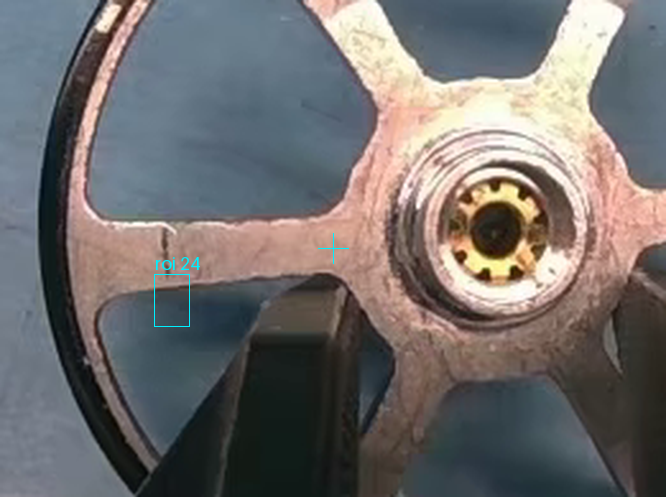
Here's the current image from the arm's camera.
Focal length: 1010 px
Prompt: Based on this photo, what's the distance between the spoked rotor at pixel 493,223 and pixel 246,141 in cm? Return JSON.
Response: {"answer_cm": 5.6}

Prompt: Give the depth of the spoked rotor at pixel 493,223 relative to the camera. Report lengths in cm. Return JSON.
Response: {"answer_cm": 9.5}

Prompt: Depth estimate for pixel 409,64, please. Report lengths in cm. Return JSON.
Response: {"answer_cm": 9.5}

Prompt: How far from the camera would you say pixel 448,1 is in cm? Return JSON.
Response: {"answer_cm": 15.5}

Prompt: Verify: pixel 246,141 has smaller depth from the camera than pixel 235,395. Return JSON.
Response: {"answer": false}

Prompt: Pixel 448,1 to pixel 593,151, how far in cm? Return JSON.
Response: {"answer_cm": 6.6}

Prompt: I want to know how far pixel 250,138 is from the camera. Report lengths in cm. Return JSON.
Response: {"answer_cm": 14.3}

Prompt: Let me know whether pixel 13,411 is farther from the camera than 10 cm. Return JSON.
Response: {"answer": true}

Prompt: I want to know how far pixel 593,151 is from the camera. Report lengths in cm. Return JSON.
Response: {"answer_cm": 9.6}

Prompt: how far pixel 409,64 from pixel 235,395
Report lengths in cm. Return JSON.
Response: {"answer_cm": 3.7}

